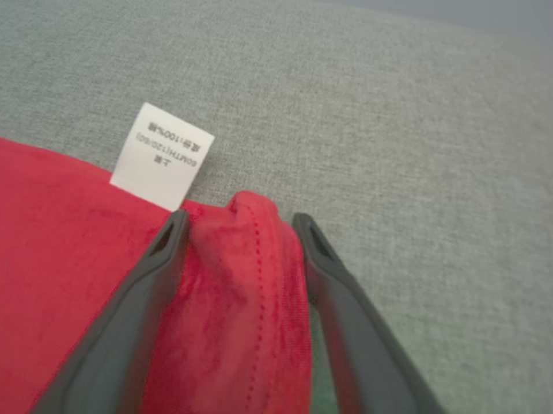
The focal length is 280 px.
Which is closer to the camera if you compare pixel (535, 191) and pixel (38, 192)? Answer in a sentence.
Of pixel (535, 191) and pixel (38, 192), the lower depth value goes to pixel (38, 192).
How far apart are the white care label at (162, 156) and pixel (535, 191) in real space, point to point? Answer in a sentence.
The distance from the white care label at (162, 156) to pixel (535, 191) is 14.9 cm.
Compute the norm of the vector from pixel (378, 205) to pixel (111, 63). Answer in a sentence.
From pixel (378, 205) to pixel (111, 63) it is 13.8 cm.
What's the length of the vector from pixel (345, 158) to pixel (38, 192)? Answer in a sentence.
The distance of pixel (345, 158) from pixel (38, 192) is about 11.7 cm.
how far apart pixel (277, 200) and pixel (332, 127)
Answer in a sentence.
Pixel (277, 200) and pixel (332, 127) sit about 4.5 cm from each other.
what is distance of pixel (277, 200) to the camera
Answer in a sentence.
The distance from the camera to pixel (277, 200) comes out to 10.4 cm.
